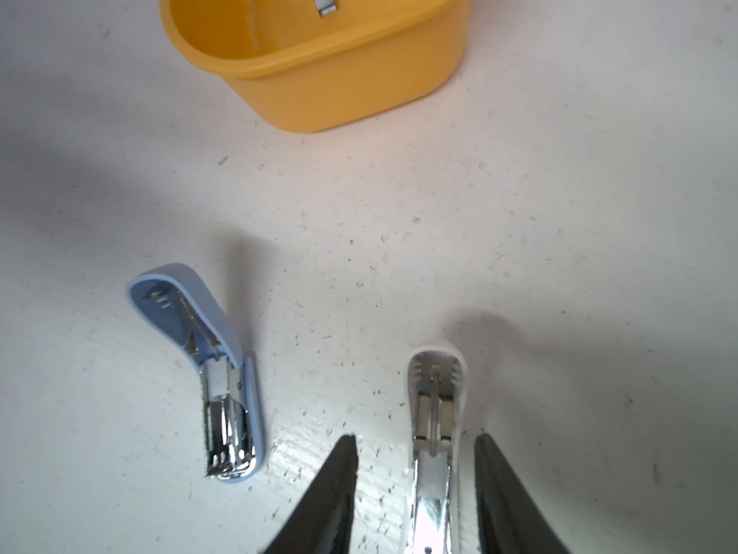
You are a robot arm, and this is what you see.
how much do we shift the wrist sideways to center the fingers on the white stapler located at (434, 421)
=> Right by 10mm
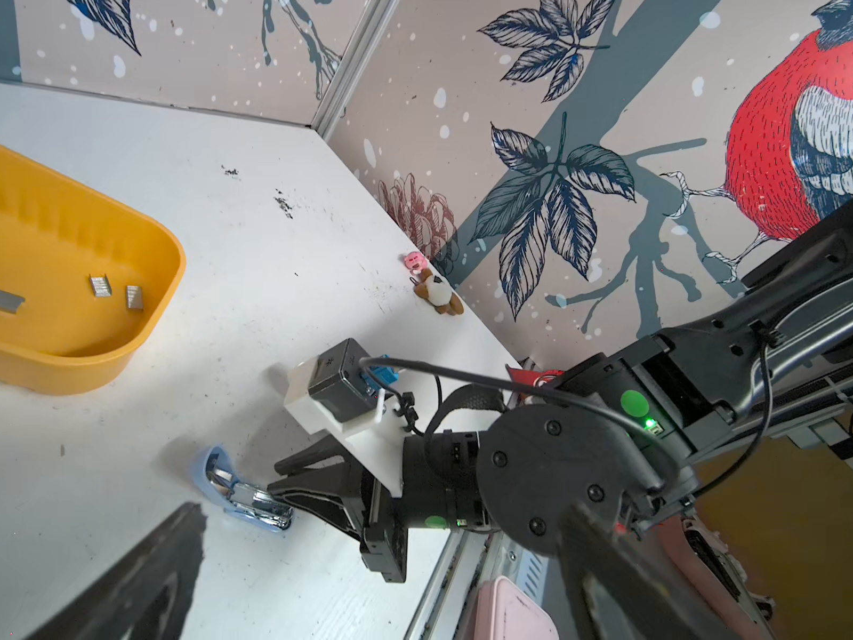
how much do we shift the wrist sideways to center the fingers on the stapler located at (235, 493)
=> Left by 115mm
